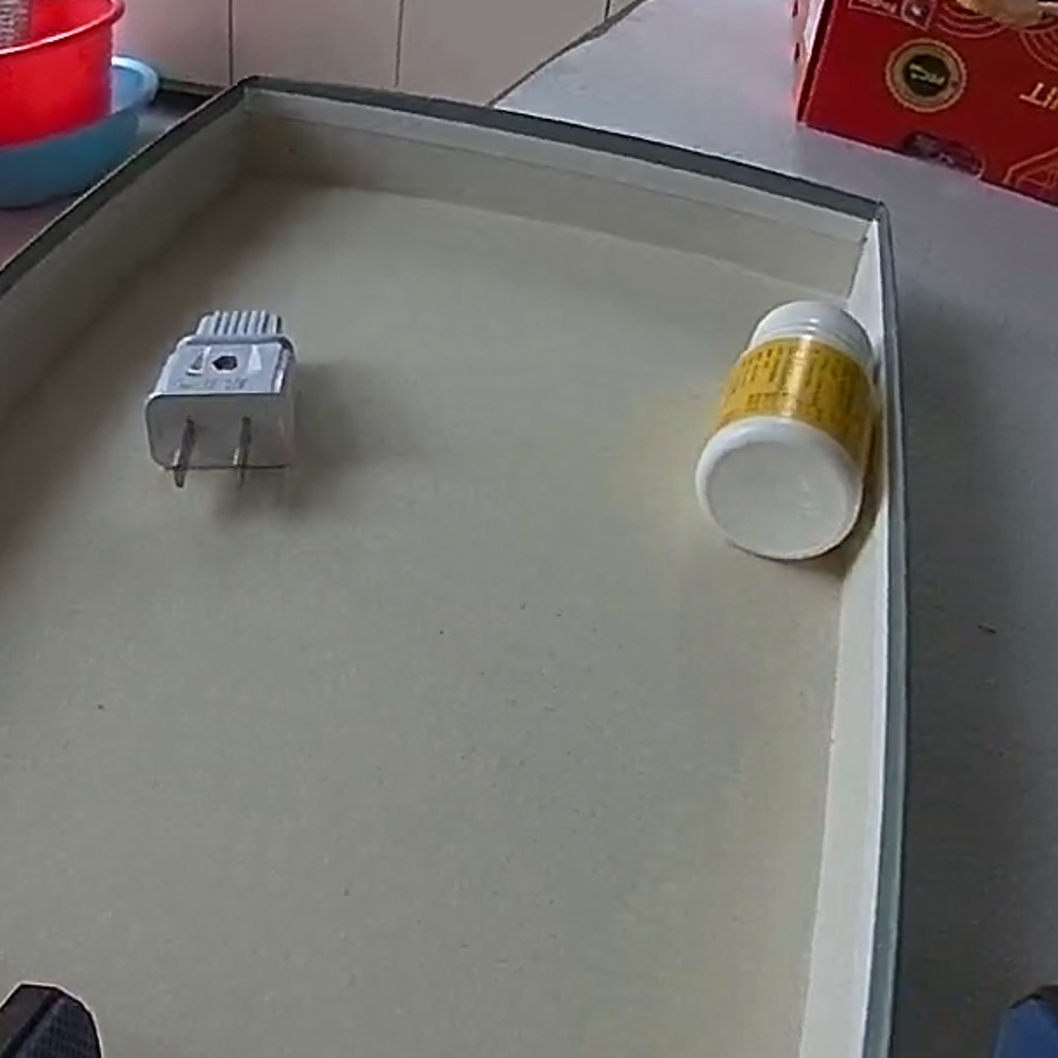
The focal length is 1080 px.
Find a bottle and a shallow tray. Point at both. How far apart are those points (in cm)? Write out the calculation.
Bottle: pixel (781, 463), depth ≈ 21.2 cm
Shallow tray: pixel (451, 826), depth ≈ 18.1 cm
Gap in the image plane ≈ 9.4 cm
Depth gap = 21.2 - 18.1 = 3.1 cm
Distance = √(gap in the image plane² + depth gap²) = √(9.4² + 3.1²) = 9.9 cm
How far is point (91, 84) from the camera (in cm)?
120.0
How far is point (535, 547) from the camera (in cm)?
22.2
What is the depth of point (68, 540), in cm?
20.7
